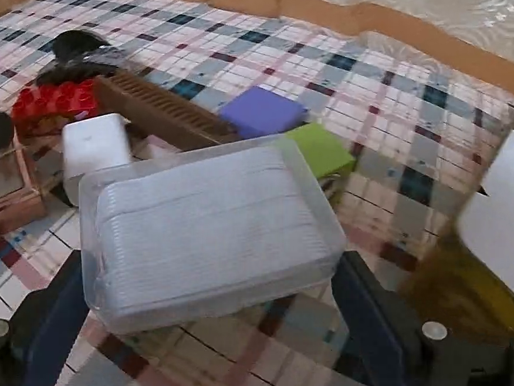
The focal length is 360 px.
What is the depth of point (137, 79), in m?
0.223
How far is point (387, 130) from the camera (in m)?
0.223
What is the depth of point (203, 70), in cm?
27.5
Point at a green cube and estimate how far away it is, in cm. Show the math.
Location: (324, 153)
Edge pixels: (303, 125), (344, 182)
Apparent size = √((344 - 303)² + (182 - 125)²) = 70 px
True size ≈ 3.5 cm
Depth = focal length × true size / apparent size = 360 × 3.5 / 70 = 18.0 cm
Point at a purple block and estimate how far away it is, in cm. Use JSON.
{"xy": [256, 113], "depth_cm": 20.7}
